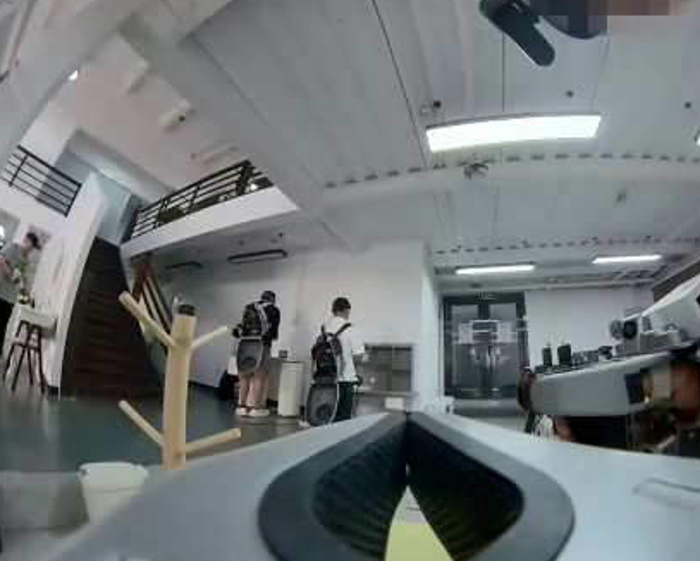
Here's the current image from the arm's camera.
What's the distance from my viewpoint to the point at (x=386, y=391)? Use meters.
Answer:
3.23
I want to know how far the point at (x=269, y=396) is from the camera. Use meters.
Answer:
4.07
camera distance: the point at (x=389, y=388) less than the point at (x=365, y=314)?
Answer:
yes
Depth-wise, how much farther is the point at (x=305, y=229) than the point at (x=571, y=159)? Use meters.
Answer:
2.27
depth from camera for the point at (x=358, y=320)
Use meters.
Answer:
3.81
